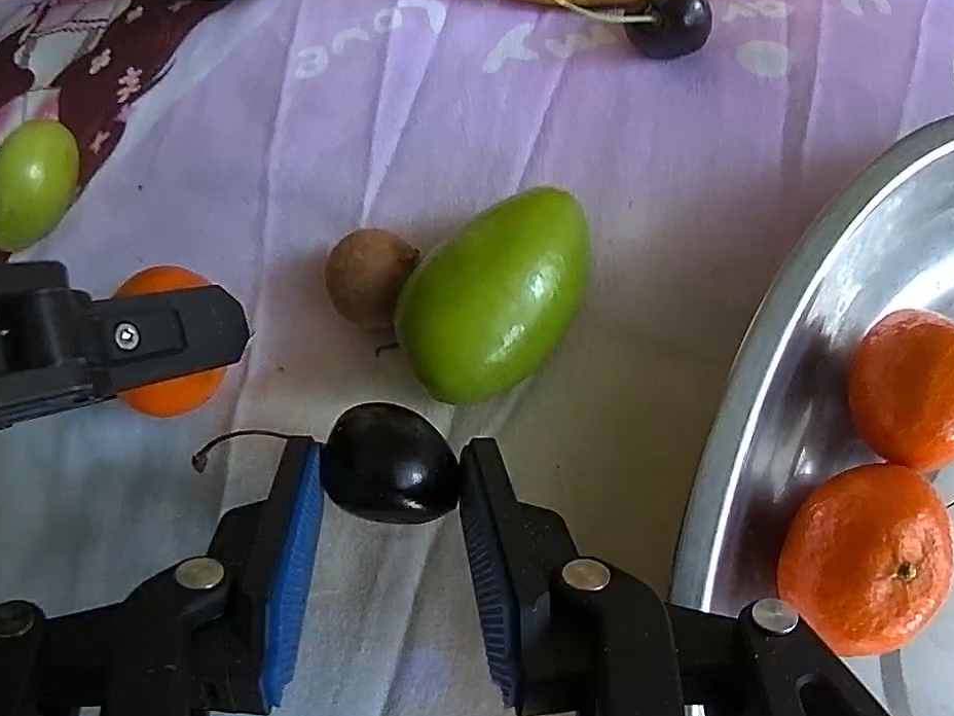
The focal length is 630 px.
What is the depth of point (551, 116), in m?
0.173
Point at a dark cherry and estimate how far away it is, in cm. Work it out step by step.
Position in the image: (386, 465)
Opposite edges: (386, 522), (396, 404)
Apparent size = √((396 − 386)² + (522 − 404)²) = 118 px
Physical size ≈ 2.3 cm
Depth = focal length × physical size / apparent size = 630 × 2.3 / 118 = 12.3 cm
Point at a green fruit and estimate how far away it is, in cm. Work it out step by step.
Position in the image: (483, 308)
Opposite edges: (412, 367), (587, 228)
Apparent size = √((587 − 412)² + (367 − 228)²) = 223 px
Physical size ≈ 5.0 cm
Depth = focal length × physical size / apparent size = 630 × 5.0 / 223 = 14.1 cm
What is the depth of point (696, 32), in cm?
15.5
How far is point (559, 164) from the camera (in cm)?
16.6
